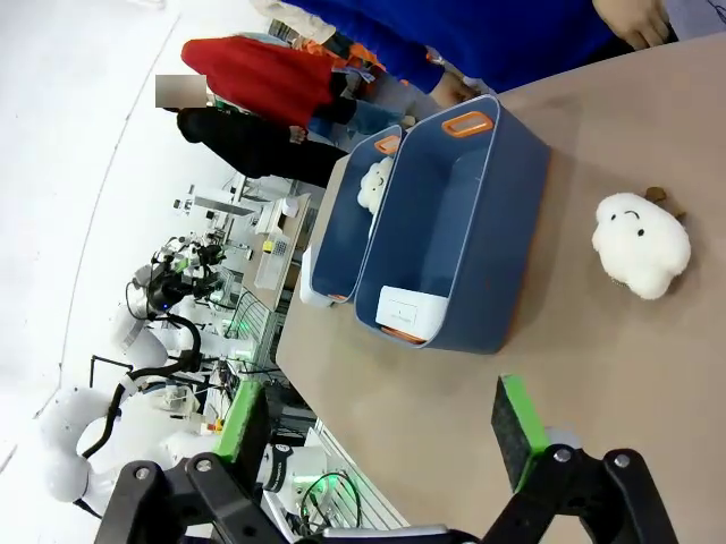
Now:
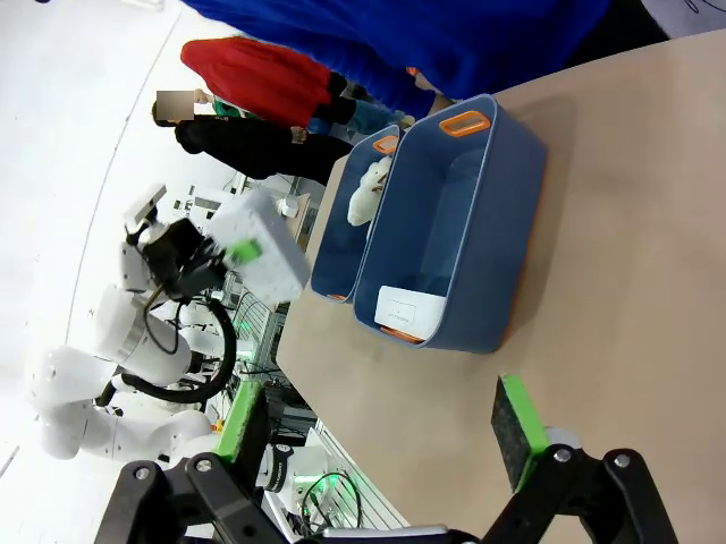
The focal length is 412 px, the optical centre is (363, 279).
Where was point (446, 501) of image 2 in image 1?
[447, 502]
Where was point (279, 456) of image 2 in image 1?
[279, 456]
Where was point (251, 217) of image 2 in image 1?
moved
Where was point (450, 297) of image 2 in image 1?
[453, 298]
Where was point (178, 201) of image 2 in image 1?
[178, 200]
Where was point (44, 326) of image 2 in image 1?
[44, 325]
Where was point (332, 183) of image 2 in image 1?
[334, 182]
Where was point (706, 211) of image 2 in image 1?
[708, 213]
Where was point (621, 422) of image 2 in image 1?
[622, 423]
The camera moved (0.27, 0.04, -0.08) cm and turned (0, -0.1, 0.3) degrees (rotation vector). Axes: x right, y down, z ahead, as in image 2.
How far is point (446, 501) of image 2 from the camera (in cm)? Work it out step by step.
Match in image 1: (447, 502)
Lens distortion: too large to triangulate
Estimated depth ≈ 41.1 cm
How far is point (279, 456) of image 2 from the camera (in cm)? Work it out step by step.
Match in image 1: (279, 456)
Lens distortion: too large to triangulate
Estimated depth ≈ 100.1 cm
